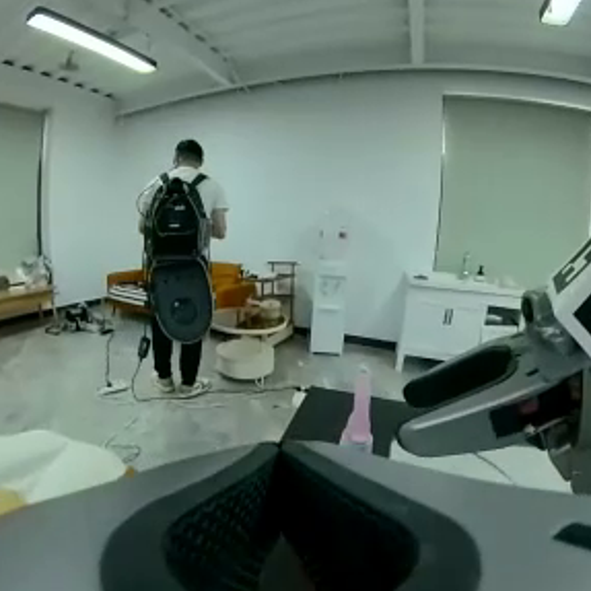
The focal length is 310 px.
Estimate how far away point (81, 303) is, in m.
3.657
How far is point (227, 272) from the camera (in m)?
3.284
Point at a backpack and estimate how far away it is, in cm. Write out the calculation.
Location: (180, 215)
Edges: (177, 178), (177, 256)
Span in pixels = 256 - 178 = 78 px
Physical span ≈ 38.3 cm
Depth = focal length · physical span / span in pixels = 310 · 38.3 / 78 = 152.2 cm
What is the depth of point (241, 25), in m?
2.139
